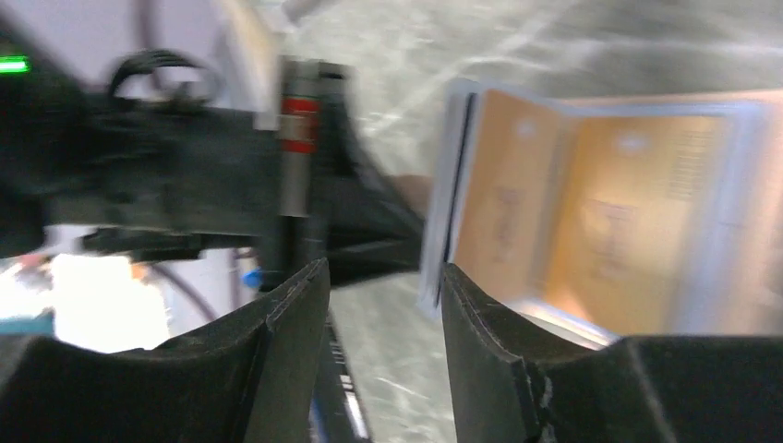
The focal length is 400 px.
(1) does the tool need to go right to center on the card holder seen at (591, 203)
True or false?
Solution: True.
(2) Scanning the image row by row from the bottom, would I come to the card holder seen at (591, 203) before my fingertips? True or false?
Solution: False.
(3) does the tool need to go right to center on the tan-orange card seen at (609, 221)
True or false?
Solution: True.
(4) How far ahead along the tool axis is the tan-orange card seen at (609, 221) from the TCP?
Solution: About 0.029m.
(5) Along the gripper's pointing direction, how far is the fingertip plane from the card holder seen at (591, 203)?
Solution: About 0.039m.
